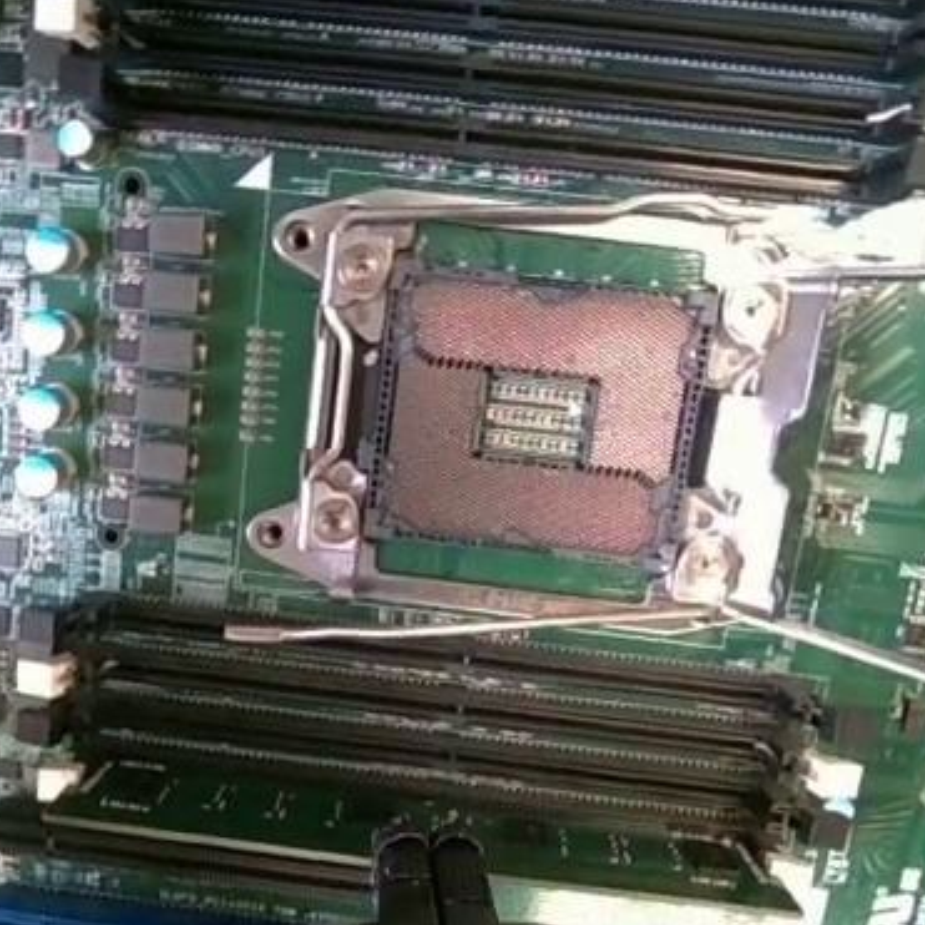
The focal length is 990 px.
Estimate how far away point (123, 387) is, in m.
0.19
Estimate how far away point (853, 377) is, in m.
0.18
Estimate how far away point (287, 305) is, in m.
0.18
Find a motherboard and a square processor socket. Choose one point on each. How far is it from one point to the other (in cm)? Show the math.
Motherboard: at (273, 420), depth ≈ 18.8 cm
Square processor socket: at (544, 407), depth ≈ 18.2 cm
Difference in the image plane ≈ 5.1 cm
Depth difference = 18.8 - 18.2 = 0.6 cm
Straight-line distance = √(difference in the image plane² + depth difference²) = √(5.1² + 0.6²) = 5.1 cm
